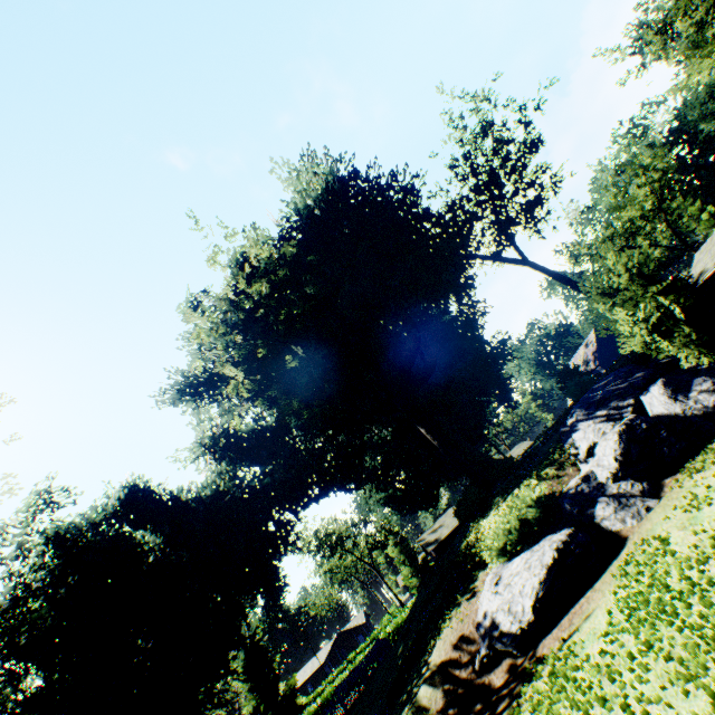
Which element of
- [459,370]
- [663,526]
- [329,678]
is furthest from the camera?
[329,678]

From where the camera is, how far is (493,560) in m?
11.3

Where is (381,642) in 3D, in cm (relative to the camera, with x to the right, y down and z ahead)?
(214, 2545, 3188)

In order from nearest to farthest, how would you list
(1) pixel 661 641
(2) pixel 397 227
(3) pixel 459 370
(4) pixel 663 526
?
(1) pixel 661 641 < (4) pixel 663 526 < (2) pixel 397 227 < (3) pixel 459 370

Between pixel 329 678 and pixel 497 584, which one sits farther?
pixel 329 678

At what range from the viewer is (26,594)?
2567 centimetres

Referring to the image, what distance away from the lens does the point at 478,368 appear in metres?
41.7

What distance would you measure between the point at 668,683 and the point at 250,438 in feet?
96.3

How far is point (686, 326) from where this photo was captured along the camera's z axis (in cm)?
803

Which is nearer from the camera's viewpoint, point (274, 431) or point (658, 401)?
point (658, 401)

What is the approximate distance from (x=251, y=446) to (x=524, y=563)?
24000mm

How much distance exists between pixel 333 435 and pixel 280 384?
8.32 metres

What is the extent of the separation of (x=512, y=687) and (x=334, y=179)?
23.9 meters

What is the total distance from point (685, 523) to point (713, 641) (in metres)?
3.84

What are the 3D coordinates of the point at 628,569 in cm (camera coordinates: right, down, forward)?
(576, 450, 760)

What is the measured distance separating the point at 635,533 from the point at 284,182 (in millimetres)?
29227

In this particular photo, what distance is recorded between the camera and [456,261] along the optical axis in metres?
26.7

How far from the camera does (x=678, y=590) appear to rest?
551 centimetres

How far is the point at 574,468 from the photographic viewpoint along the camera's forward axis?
12.8 meters

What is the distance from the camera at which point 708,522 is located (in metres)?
6.52

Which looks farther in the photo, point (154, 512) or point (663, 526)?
point (154, 512)

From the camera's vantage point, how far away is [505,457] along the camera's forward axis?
24.6 m

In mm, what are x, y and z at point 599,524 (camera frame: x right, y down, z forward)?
(6707, 4632, 9914)
